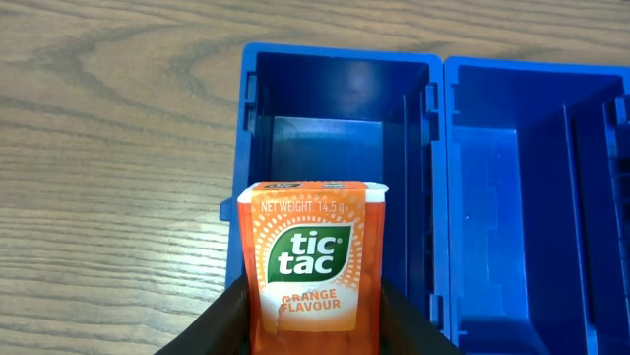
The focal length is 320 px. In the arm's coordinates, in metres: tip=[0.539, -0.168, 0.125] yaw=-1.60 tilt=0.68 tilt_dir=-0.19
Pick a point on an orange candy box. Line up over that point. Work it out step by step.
Orange candy box: pixel (315, 237)
Going straight down, the gripper lands at: (308, 296)
Error right in the image: about -0.001 m
Error up in the image: about 0.017 m
Image right, in the arm's axes = (cos(yaw), sin(yaw)) = (cos(-1.60), sin(-1.60)) = (-0.029, -1.000)
Image up, in the arm's axes = (-sin(yaw), cos(yaw)) = (1.000, -0.029)
Move = error right * image right + error up * image up = -0.001 * (-0.029, -1.000) + 0.017 * (1.000, -0.029) = (0.017, 0.001) m
New position = tip + move = (0.539, -0.168) + (0.017, 0.001) = (0.556, -0.167) m
Length of the move = sqrt(0.017^2 + 0.001^2) = 0.017 m
Lined up before moving (within 0.02 m)? 0.017 < 0.02, so yes
